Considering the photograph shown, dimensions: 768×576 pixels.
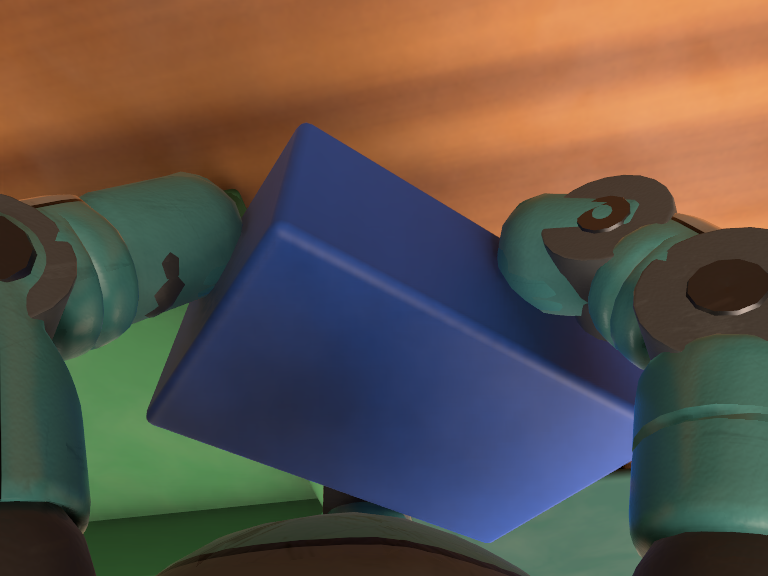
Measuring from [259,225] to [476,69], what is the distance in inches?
4.31

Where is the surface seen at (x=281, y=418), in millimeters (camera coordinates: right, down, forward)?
(-19, 24, 107)

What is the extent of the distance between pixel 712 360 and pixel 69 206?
0.09m

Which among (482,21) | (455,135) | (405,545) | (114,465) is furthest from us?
(114,465)

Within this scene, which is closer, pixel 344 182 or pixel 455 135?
pixel 344 182

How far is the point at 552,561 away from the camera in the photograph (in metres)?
0.36

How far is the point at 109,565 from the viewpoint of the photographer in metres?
0.32

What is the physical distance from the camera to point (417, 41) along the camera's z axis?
16.7cm

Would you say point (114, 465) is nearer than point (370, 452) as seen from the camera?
No

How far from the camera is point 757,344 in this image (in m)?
0.07

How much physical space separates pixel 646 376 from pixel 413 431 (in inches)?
1.85

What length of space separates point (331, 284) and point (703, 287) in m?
0.05

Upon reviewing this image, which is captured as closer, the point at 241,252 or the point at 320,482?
the point at 241,252

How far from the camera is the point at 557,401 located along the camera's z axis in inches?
4.05

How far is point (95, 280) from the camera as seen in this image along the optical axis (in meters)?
0.08

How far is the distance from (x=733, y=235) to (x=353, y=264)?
0.171 feet

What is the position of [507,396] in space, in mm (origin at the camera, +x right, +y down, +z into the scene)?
(22, 19, 102)

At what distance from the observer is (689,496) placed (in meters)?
0.06

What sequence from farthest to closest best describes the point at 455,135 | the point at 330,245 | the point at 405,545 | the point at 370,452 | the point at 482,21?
the point at 455,135 → the point at 482,21 → the point at 370,452 → the point at 330,245 → the point at 405,545

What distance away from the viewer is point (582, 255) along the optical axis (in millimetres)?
92

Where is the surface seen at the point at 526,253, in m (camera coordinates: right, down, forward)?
(0.025, -0.006, 0.102)

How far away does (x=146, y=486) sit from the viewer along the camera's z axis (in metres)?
0.32
